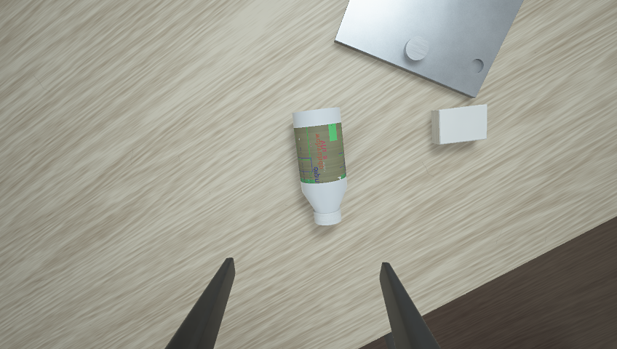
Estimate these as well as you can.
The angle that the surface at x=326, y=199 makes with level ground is 26°.
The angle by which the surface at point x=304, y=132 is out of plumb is 56°.
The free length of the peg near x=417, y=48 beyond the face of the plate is 8 millimetres.
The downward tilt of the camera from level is 78°.
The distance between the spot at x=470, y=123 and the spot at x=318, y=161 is 164 millimetres.
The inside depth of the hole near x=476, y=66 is 4 millimetres.
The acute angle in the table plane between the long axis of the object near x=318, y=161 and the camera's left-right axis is 83°.
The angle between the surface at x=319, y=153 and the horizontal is 4°.
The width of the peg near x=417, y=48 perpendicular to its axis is 23 millimetres.
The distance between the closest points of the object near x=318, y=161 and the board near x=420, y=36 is 63 millimetres.
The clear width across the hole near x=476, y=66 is 14 millimetres.
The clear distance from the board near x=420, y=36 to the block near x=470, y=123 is 8 millimetres.
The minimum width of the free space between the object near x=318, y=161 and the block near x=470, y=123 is 102 millimetres.
